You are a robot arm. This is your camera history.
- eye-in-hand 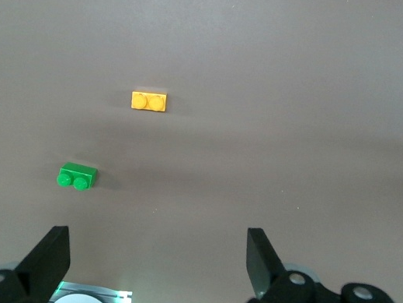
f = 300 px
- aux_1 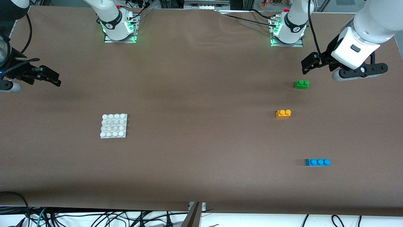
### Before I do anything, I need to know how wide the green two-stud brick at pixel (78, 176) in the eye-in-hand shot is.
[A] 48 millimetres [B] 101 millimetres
A

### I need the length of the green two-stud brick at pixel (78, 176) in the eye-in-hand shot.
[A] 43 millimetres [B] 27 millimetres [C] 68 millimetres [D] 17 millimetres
C

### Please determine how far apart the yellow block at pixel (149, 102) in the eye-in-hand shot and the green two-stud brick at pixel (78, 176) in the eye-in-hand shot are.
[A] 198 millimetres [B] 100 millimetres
A

